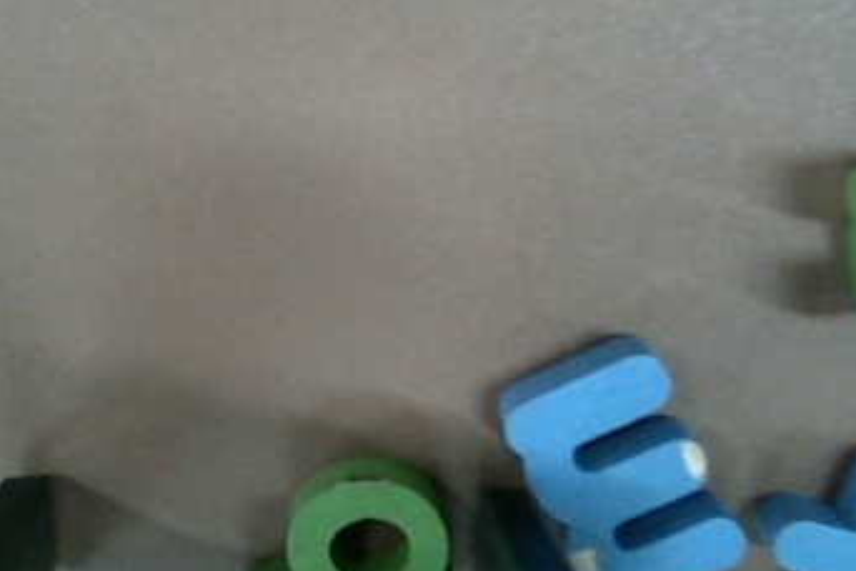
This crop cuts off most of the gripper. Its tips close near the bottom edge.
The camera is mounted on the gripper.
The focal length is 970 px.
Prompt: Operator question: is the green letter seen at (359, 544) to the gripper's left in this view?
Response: No

